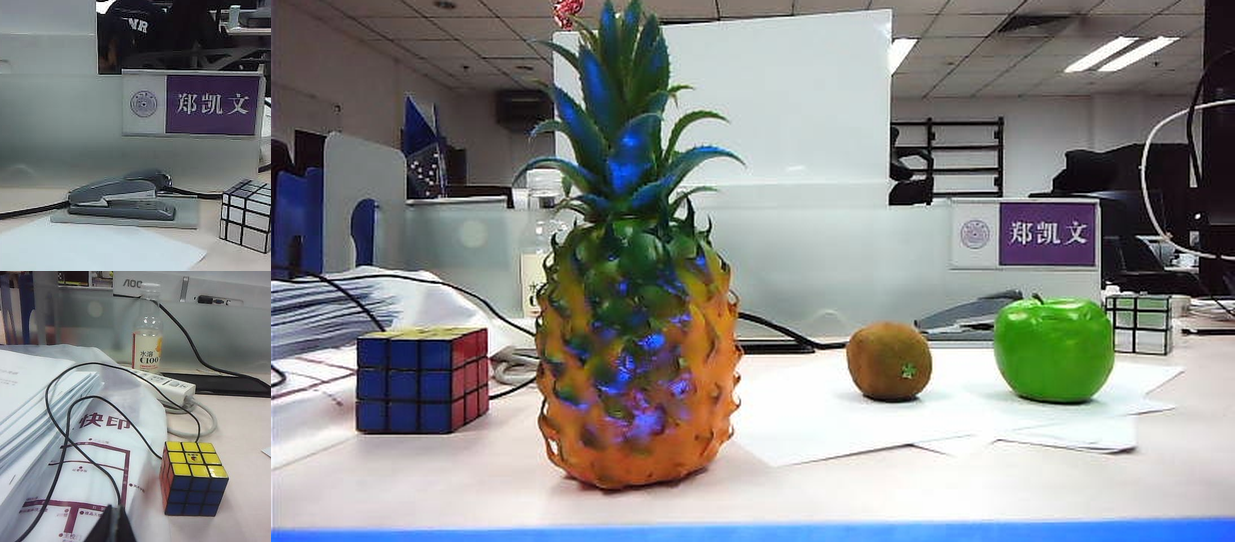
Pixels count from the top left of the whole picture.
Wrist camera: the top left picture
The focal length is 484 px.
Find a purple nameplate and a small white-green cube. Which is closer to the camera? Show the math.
Purple nameplate: pixel (195, 105), depth ~ 64.3 cm
Small white-green cube: pixel (255, 215), depth ~ 51.7 cm
Depths: 51.7 < 64.3
Closer: small white-green cube
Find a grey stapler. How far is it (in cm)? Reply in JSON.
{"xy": [122, 200], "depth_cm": 60.5}
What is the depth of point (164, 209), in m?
0.60
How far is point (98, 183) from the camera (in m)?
0.61
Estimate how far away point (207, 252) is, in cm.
52.4
